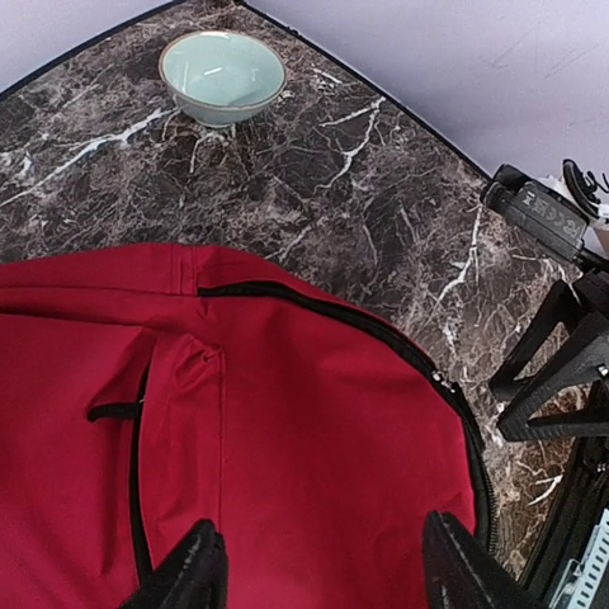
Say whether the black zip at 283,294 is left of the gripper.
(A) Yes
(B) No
A
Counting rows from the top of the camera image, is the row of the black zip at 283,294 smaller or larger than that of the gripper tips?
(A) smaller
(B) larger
A
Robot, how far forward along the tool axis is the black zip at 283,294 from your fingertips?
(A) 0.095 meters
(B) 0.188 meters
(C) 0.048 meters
B
